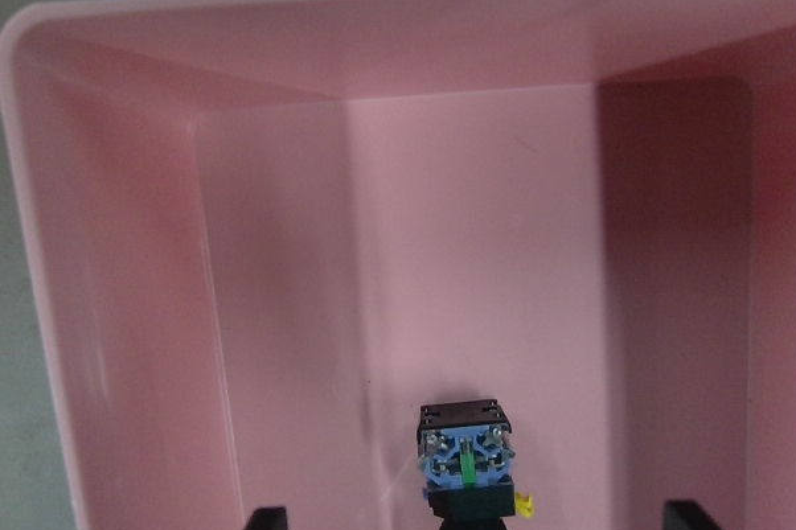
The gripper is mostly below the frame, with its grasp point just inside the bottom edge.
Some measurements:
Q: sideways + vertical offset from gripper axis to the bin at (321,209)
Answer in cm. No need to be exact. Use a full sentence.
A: Aligning the claw with the bin at (321,209) in gripper coordinates takes 5 cm left and 8 cm up.
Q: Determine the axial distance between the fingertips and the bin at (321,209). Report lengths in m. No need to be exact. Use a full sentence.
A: The axial distance from the jaws to the bin at (321,209) is 0.09 m.
